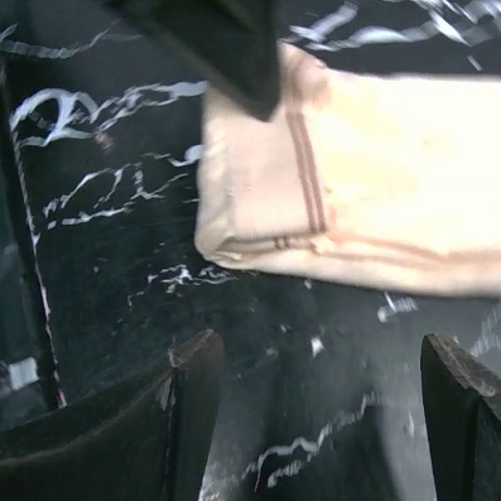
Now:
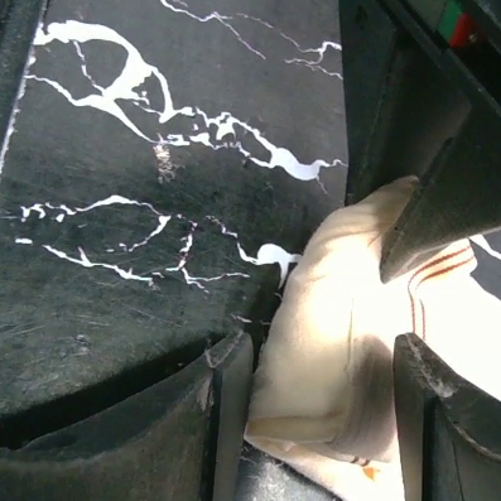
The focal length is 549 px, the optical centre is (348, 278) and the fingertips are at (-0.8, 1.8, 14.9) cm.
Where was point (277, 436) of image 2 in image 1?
[223, 250]
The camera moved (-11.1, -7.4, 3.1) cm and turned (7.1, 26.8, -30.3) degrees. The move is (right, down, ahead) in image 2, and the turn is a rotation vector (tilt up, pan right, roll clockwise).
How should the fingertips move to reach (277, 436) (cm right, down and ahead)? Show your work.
Same point in image 1: (223, 250)
Lens distortion: small
Corrected for the turn = (223, 250) rotated by (-7.1, -26.8, 30.3) degrees = (-66, 166)
Shift in x = -66 − 277 = -343 px
Pixels from centre = -66 − 348 = -414 px
Depth = (focal length × move right − pixels from centre × move ahead) / shift = (549 × (-11.1) − (-414) × 3.1) / (-343) = (-6093.9 − (-1283.4)) / (-343) = -4810.5 / (-343) = 14.0 cm
Right of the camera = (x − centre x) × depth / focal length = (277 − 348) × 14.0 / 549 = -1.8 cm
Down from the camera = (y − centre y) × depth / focal length = (436 − 278) × 14.0 / 549 = 4.0 cm
Offset = (right, down, depth) − fingertips = (-1.8, 4.0, 14.0) − (-0.8, 1.8, 14.9) = (-1.0, 2.2, -0.9) cm
Between the fingers? yes
